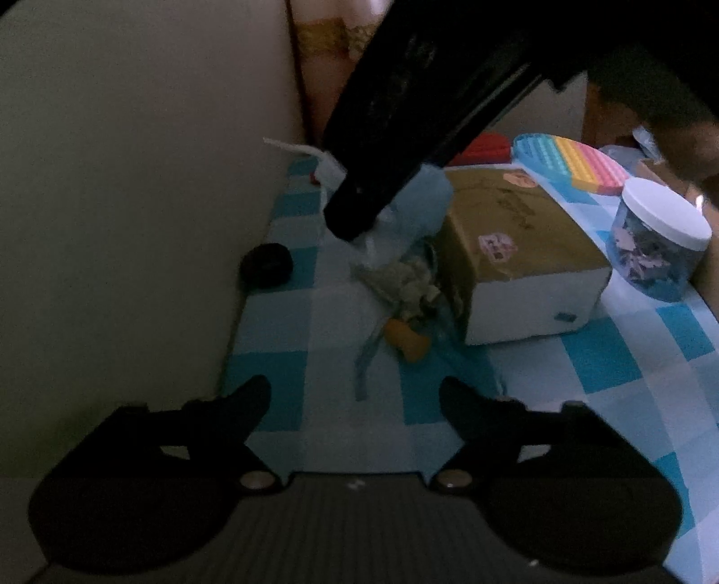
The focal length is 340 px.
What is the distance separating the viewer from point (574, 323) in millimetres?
182

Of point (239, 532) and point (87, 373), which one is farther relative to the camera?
point (87, 373)

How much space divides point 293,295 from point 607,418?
0.227 m

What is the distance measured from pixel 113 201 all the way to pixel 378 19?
455mm

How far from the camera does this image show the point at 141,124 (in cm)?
11.9

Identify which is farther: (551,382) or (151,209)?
(551,382)

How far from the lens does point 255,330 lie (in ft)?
0.736

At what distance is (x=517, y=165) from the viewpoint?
38.7 cm

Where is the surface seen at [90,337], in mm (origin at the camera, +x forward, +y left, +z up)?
(93, 97, -13)

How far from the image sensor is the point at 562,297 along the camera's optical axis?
166 millimetres

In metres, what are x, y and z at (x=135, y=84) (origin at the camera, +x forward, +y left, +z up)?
(0.107, 0.105, 0.102)

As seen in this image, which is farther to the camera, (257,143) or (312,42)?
(312,42)

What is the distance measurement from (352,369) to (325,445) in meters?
0.050

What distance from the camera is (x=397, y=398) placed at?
17.5cm

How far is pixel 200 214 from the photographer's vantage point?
0.187m

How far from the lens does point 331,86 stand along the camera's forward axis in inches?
19.35

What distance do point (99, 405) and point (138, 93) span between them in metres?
0.139
